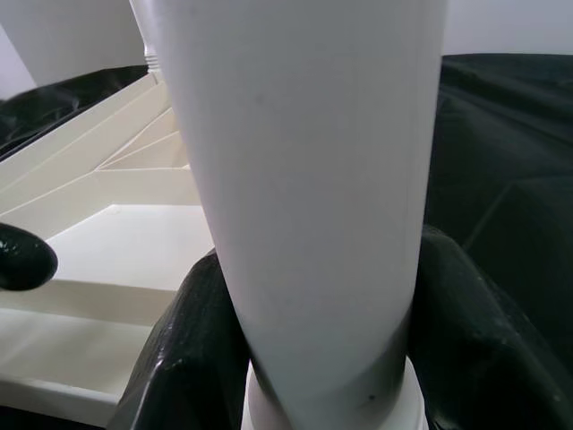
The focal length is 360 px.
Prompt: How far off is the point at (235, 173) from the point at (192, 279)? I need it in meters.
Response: The distance is about 0.025 m.

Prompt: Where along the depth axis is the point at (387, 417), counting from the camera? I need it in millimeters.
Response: The depth is 73 mm.

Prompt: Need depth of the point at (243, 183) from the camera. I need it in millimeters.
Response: It's about 53 mm away.

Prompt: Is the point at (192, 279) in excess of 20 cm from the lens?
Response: Nope.

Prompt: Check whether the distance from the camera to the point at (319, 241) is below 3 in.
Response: Yep.

